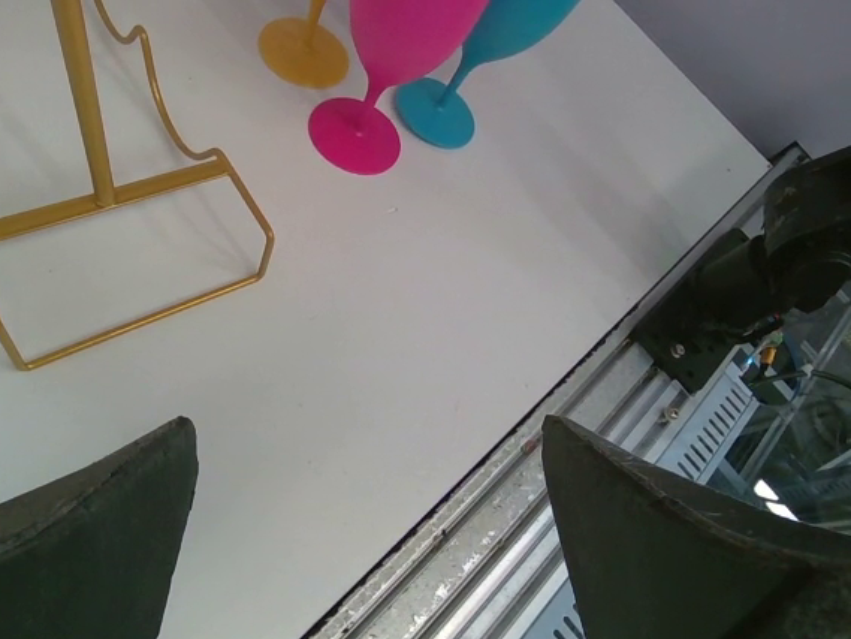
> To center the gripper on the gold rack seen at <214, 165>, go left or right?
Left.
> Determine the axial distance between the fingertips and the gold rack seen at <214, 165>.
Around 23.0 cm.
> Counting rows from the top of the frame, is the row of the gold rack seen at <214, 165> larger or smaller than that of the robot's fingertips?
Smaller.
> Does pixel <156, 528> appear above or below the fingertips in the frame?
Below.
